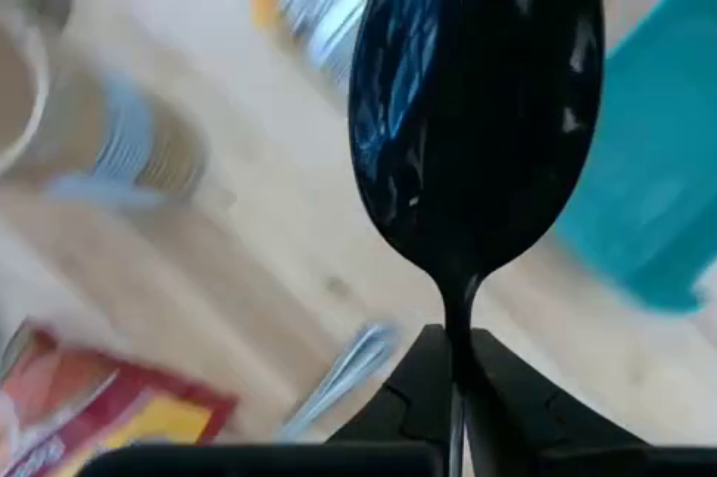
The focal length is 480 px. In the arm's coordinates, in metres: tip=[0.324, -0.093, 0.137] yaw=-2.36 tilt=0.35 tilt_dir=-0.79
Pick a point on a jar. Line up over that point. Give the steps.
Jar: at (83, 125)
Going straight down, the gripper lands at: (434, 301)
Error right in the image: about -0.121 m
Error up in the image: about 0.065 m
Image right, in the arm's axes = (cos(yaw), sin(yaw)) = (cos(-2.36), sin(-2.36)) = (-0.710, -0.704)
Image up, in the arm's axes = (-sin(yaw), cos(yaw)) = (0.704, -0.710)
Move = error right * image right + error up * image up = -0.121 * (-0.710, -0.704) + 0.065 * (0.704, -0.710) = (0.132, 0.039) m
Target = tip + move = (0.324, -0.093) + (0.132, 0.039) = (0.456, -0.054) m
Length of the move = sqrt(0.132^2 + 0.039^2) = 0.138 m
Lined up before moving (within 0.02 m)? 0.138 >= 0.02, so no
